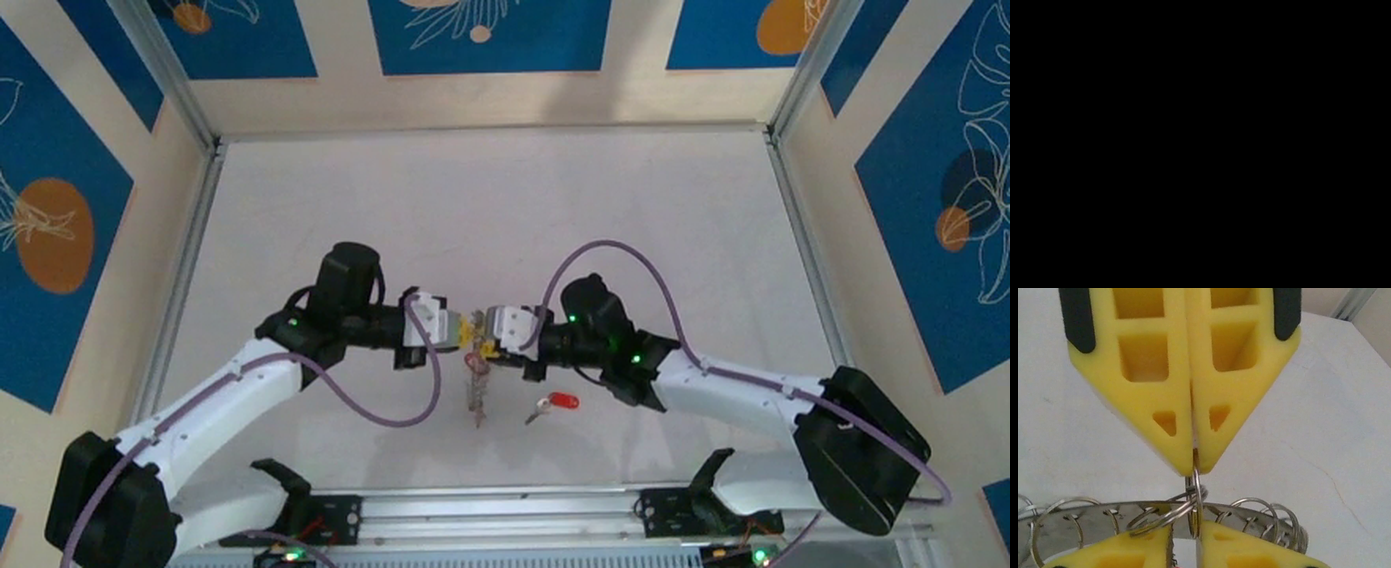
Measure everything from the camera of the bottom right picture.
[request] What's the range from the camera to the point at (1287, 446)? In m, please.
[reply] approximately 0.373 m
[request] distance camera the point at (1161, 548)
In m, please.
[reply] approximately 0.072 m
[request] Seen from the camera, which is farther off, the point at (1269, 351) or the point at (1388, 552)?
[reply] the point at (1388, 552)
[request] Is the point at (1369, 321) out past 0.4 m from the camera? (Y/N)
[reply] Y
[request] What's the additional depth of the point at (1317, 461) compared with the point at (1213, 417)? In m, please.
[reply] approximately 0.301 m
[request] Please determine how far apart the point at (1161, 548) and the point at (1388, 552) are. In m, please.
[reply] approximately 0.334 m
